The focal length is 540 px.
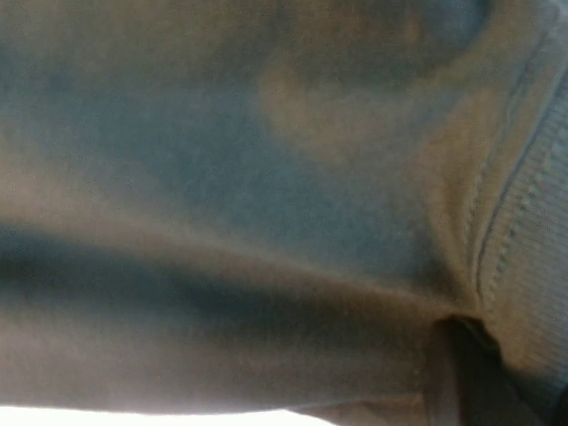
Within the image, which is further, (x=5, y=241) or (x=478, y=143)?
(x=5, y=241)

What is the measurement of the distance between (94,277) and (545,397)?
106mm

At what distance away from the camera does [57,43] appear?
0.123 m

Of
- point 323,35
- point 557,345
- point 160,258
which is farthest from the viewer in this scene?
point 160,258

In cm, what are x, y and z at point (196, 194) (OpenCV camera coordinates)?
(-2.1, -0.4, 12.7)

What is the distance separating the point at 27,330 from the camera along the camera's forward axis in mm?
142

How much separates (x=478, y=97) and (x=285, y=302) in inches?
2.54

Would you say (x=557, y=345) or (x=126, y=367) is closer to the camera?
(x=557, y=345)

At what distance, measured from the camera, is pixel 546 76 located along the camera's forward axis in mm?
106

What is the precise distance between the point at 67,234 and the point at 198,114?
4.8 cm

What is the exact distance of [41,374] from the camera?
0.147 metres

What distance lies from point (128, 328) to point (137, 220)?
1.19 inches

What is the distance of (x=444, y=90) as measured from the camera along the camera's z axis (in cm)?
11.4

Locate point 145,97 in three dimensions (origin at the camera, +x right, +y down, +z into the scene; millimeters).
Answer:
(-32, -27, 123)

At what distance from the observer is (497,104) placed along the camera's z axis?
0.362 ft

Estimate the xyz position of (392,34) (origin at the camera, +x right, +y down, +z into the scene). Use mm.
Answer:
(23, -37, 114)

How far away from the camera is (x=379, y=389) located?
0.135 metres

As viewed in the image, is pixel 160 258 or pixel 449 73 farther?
pixel 160 258

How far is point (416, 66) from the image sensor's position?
114 mm

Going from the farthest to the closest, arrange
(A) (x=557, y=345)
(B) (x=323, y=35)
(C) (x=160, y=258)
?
(C) (x=160, y=258)
(B) (x=323, y=35)
(A) (x=557, y=345)

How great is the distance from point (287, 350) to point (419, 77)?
0.072m

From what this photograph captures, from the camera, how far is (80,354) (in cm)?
14.3

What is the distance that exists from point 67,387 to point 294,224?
81mm
